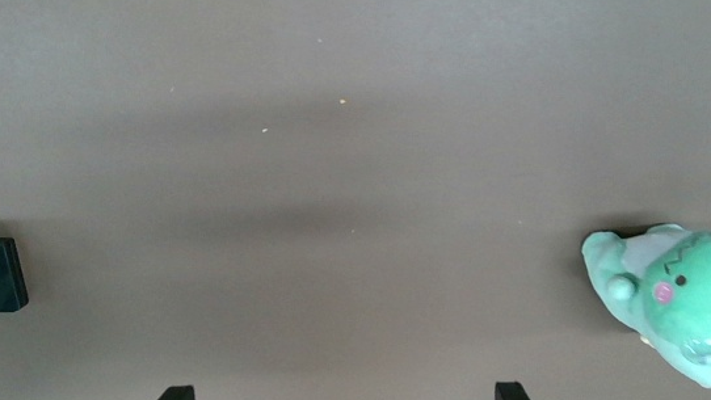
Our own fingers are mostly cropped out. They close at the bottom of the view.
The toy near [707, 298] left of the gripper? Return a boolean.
False
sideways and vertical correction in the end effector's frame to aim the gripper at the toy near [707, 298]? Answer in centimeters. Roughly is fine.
right by 25, then down by 3
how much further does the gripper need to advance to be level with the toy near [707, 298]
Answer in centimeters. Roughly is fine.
20
